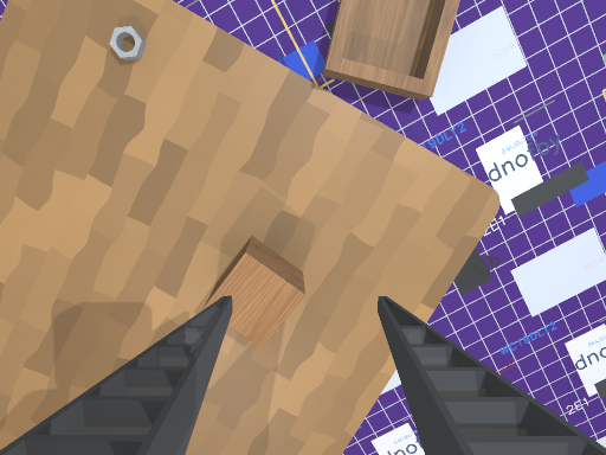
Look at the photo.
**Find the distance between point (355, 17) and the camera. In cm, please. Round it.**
Close to 25 cm.

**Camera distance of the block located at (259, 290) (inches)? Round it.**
9 in, roughly.

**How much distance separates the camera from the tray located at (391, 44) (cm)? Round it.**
Roughly 25 cm from the viewpoint.

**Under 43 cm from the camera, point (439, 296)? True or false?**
true

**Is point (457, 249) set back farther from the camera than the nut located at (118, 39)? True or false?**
true

